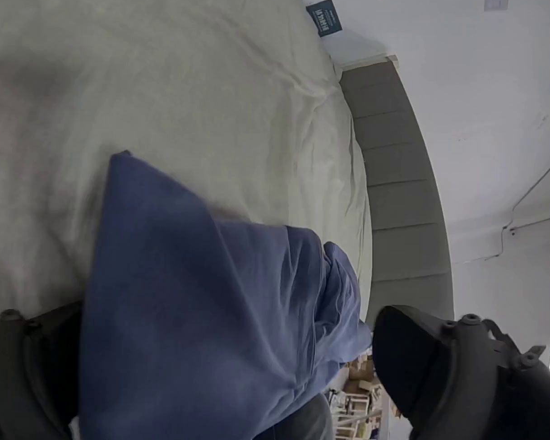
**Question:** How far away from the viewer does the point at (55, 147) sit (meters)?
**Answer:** Approximately 0.062 m.

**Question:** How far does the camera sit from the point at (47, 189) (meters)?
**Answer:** That's 0.061 m.

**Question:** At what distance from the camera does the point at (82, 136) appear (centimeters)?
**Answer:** Somewhere near 7.2 cm.

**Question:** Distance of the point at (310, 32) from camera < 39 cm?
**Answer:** No

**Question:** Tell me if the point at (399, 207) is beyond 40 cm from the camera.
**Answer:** Yes

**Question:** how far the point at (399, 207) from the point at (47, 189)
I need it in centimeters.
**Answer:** About 88.5 cm, straight-line.

